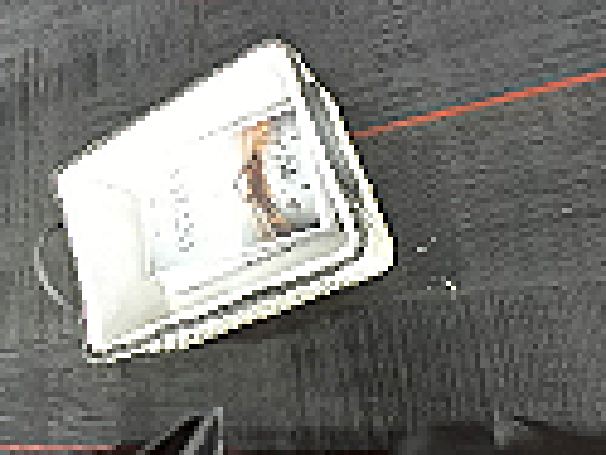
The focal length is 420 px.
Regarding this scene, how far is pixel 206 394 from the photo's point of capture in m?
0.663

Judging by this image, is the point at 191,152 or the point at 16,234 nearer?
the point at 191,152

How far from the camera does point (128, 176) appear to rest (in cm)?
65.3

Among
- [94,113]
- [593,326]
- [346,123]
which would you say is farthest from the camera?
[94,113]

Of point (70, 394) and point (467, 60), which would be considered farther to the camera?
point (70, 394)

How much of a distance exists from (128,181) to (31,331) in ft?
1.297

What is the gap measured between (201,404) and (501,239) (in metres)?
0.506

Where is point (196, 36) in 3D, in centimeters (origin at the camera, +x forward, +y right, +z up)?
(74.7, -18.9, 33.9)

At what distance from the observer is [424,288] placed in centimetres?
57.1

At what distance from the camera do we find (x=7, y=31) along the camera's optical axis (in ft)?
3.049

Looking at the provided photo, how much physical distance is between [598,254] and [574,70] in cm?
23.3

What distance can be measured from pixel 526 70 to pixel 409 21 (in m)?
0.176

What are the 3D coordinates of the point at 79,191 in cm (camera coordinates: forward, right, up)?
(60.4, -32.3, 5.3)

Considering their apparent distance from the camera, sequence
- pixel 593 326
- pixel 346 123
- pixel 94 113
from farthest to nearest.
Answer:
pixel 94 113, pixel 346 123, pixel 593 326

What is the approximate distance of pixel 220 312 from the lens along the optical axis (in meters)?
0.487

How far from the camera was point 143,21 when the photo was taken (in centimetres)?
79.3

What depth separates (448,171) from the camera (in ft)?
1.889

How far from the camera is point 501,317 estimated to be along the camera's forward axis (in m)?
0.534

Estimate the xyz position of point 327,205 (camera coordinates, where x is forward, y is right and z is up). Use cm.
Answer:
(51.7, 2.9, 2.7)

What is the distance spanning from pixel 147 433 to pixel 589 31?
0.868 metres

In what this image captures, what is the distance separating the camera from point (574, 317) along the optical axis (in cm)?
50.7

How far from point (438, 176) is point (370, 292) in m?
0.185

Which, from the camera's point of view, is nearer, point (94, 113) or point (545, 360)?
point (545, 360)
